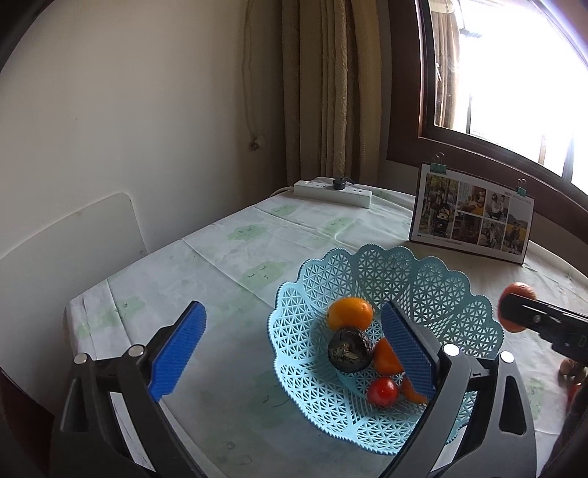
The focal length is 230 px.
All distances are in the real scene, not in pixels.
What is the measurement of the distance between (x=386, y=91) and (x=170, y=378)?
94.4 cm

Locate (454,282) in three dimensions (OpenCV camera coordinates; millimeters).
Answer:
(181, 46, 202)

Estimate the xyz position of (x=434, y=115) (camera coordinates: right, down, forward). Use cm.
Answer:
(58.0, -51.1, 68.2)

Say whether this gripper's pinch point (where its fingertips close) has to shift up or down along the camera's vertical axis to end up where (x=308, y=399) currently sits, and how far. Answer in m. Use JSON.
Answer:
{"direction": "down", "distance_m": 0.074}

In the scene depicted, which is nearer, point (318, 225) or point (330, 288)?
point (330, 288)

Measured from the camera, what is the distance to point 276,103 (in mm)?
761

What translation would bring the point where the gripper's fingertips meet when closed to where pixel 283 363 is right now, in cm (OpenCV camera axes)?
(-0.6, 5.1, 1.3)

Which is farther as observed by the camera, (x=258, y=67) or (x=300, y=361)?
(x=258, y=67)

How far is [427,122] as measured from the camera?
0.71 meters

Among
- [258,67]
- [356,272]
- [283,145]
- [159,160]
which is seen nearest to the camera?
[356,272]

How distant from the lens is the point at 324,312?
0.726ft

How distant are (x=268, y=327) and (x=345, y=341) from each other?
6.5 cm

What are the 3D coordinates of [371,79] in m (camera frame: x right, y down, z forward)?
(0.271, -0.550, 0.589)

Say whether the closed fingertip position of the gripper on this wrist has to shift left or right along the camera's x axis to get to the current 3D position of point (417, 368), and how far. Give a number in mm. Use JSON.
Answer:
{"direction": "right", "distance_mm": 49}

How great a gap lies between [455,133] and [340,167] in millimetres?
517

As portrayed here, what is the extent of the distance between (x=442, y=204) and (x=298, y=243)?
267 millimetres

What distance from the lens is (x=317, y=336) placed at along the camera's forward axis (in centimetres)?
20.0

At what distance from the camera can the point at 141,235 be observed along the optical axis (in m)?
0.56

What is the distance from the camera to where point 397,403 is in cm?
13.8

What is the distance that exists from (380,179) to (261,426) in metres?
0.90

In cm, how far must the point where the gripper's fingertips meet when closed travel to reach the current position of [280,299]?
5.8

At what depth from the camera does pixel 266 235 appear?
0.38 meters

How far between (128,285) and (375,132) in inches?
32.37

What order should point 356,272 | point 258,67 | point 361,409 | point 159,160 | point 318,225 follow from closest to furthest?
point 361,409 < point 356,272 < point 318,225 < point 159,160 < point 258,67

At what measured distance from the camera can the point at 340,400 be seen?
0.473 ft

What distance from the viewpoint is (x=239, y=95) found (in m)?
0.64

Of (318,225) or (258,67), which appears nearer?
(318,225)
